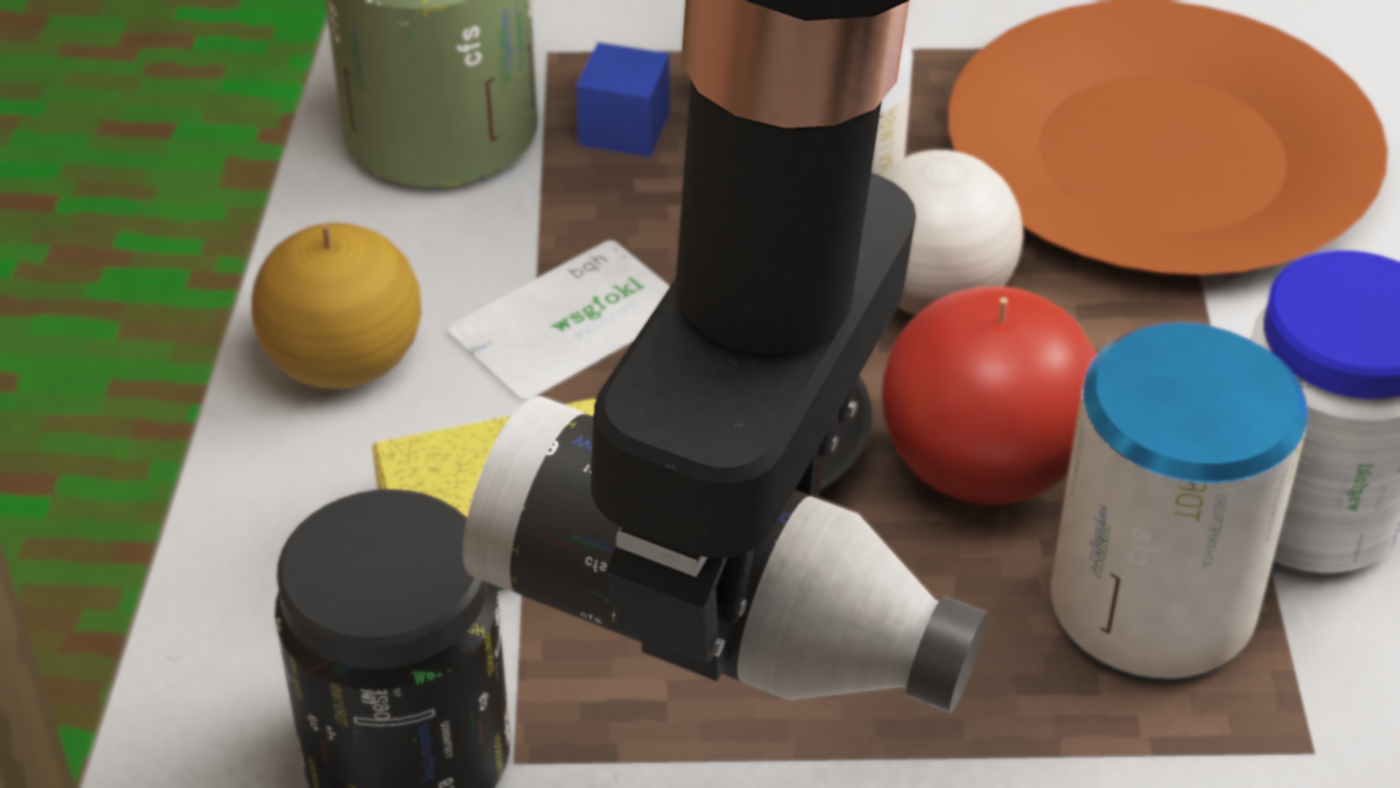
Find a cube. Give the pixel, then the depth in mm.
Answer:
(623, 99), 1035 mm

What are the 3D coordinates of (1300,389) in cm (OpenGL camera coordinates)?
(19.9, 0.1, -80.0)

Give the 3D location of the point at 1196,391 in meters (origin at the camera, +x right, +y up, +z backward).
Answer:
(0.164, 0.001, -0.796)

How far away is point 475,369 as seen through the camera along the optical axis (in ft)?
3.150

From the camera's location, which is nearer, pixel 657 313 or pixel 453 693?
pixel 657 313

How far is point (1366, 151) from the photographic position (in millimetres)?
1032

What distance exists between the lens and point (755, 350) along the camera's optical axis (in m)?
0.590

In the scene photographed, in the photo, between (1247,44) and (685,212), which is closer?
(685,212)

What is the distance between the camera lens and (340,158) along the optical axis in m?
1.053

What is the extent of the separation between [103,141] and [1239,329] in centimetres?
167.4

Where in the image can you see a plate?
(1171,135)

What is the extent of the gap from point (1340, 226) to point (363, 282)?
0.402m

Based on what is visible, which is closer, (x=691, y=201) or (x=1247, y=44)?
(x=691, y=201)

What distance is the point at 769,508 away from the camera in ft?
1.920

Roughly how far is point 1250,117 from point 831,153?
56.7cm

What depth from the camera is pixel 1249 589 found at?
82.4 centimetres

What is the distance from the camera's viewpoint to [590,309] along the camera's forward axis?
98.3 centimetres

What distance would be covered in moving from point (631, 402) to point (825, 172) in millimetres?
75

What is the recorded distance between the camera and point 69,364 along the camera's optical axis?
2193mm
